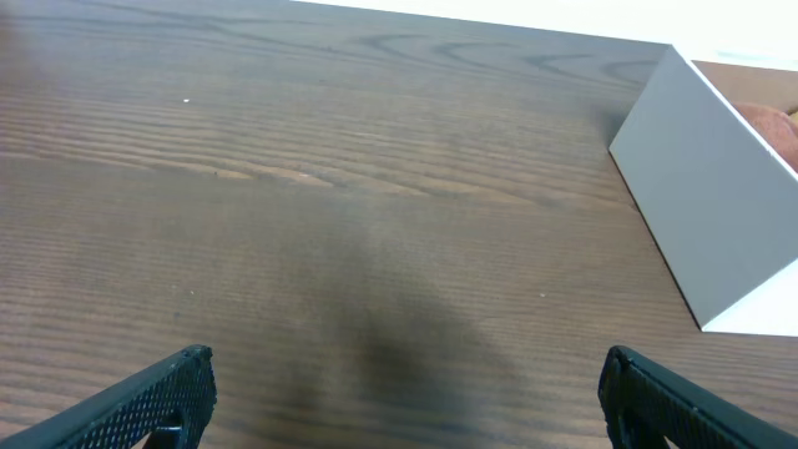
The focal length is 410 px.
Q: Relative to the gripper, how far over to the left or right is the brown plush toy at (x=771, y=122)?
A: Right 23.3 centimeters
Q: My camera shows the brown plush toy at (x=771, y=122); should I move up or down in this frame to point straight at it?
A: Up
